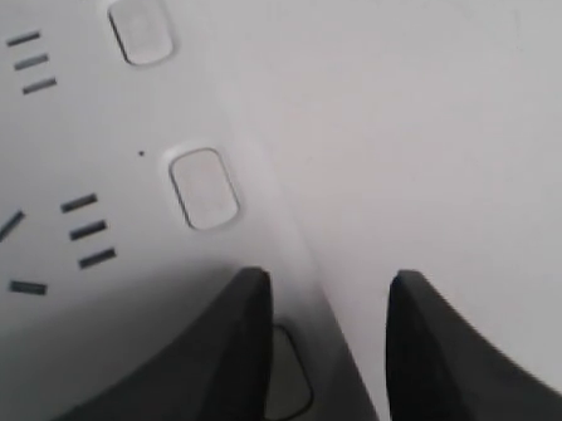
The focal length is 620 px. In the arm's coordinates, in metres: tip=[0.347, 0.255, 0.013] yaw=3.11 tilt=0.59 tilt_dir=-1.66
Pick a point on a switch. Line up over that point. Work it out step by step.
Switch: pixel (288, 376)
Going straight down, the gripper lands at: (326, 350)
Offset right in the image ~ -0.007 m
Offset up in the image ~ -0.005 m
Image right, in the arm's axes = (cos(yaw), sin(yaw)) = (cos(3.11), sin(3.11)) = (-1.000, 0.032)
Image up, in the arm's axes = (-sin(yaw), cos(yaw)) = (-0.032, -1.000)
Move = offset right * image right + offset up * image up = -0.007 * (-1.000, 0.032) + (-0.005) * (-0.032, -1.000) = (0.007, 0.005) m
New position = tip + move = (0.347, 0.255) + (0.007, 0.005) = (0.354, 0.260) m
Distance to move = sqrt(0.007**2 + 0.005**2) = 0.009 m
Lined up before the move (within 0.02 m)? 0.009 < 0.02, so yes
